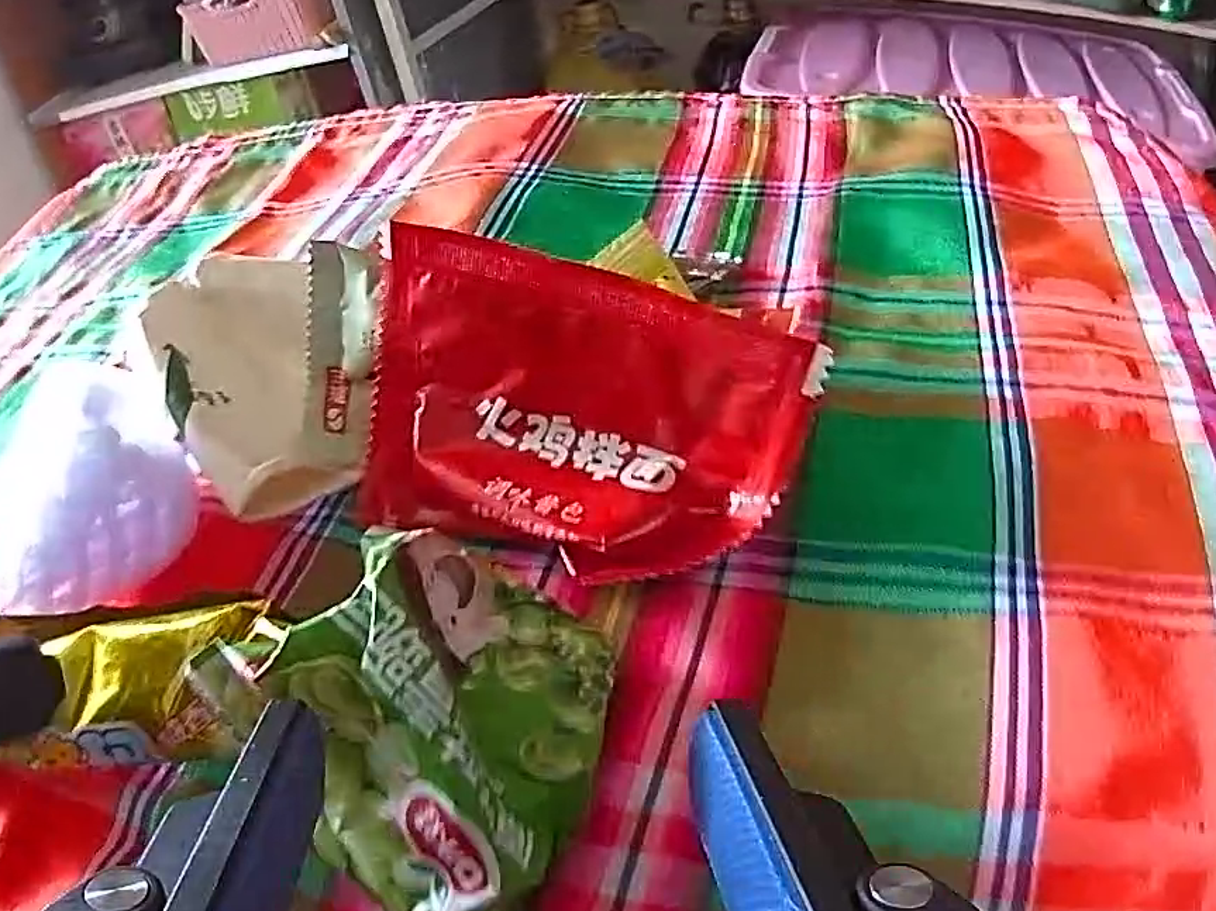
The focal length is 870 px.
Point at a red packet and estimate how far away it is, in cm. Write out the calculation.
Pixel: (603, 416)
Endpoints: (541, 540), (614, 274)
Size in the image = sqrt((614 - 541)**2 + (540 - 274)**2) = 276 px
Actual size ~ 5.5 cm
Distance from the camera = focal length * actual size / size in the image = 870 * 5.5 / 276 = 17.3 cm
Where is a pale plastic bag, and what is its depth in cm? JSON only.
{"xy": [95, 497], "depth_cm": 17.0}
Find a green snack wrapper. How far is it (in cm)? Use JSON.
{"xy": [454, 689], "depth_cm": 13.4}
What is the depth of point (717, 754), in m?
0.10
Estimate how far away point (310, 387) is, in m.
0.21
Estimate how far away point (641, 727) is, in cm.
15.1
